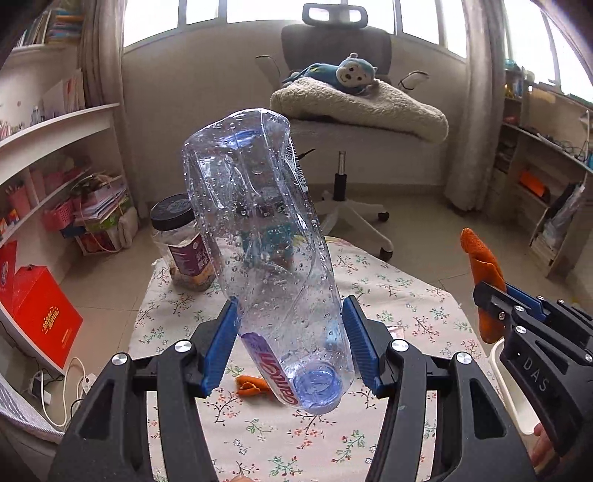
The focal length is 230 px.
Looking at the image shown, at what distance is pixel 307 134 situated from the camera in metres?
0.562

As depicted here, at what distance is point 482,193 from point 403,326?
4.614 ft

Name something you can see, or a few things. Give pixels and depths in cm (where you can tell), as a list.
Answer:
- crumpled clear plastic bottle (267,241)
- table (408,297): 38.5 cm

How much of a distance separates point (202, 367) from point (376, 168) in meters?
1.431

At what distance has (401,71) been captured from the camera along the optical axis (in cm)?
91.4

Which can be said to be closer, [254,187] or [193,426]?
[193,426]

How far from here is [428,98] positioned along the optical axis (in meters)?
1.008

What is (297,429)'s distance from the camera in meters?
0.219

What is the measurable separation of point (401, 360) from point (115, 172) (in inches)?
55.71

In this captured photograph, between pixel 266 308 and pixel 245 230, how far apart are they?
0.038m

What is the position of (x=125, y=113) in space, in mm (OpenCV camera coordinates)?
(-846, -672, 779)

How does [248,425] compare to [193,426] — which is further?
[248,425]

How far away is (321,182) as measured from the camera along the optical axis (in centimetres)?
130.8

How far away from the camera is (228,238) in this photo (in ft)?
0.324

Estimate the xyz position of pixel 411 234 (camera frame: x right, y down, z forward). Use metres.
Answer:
(0.590, -0.055, 1.022)

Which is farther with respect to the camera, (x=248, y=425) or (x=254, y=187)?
(x=248, y=425)

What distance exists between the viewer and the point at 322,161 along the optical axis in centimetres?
123.2

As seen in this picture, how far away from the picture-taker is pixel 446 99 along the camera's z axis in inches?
39.41
